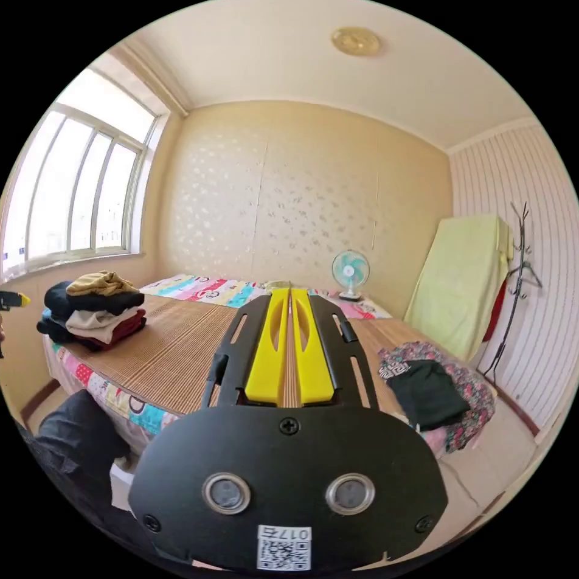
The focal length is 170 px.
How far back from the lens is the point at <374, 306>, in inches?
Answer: 58.8 in
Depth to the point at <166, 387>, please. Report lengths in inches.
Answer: 15.3 in
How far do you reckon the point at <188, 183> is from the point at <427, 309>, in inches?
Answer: 131.3 in
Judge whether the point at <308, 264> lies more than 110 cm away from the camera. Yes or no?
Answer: yes
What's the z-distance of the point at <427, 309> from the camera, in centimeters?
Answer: 170.2 cm
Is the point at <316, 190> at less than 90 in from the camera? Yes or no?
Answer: yes
